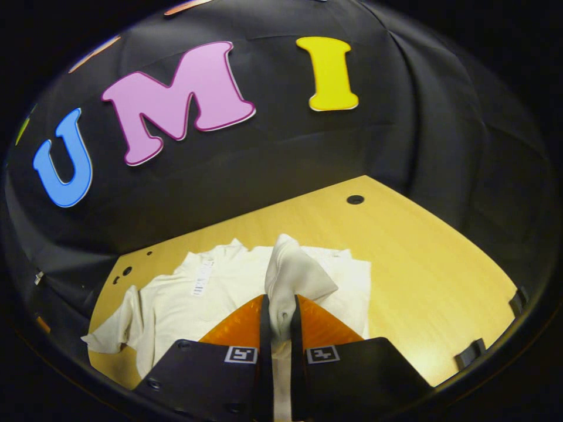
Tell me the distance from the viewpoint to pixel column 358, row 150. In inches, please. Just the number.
23.3

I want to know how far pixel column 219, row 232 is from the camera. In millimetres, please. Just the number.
568

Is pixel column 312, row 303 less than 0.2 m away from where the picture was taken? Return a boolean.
True

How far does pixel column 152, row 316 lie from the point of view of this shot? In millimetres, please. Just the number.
291

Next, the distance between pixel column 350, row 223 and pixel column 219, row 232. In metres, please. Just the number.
0.396

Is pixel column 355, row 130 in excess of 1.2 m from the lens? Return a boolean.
False

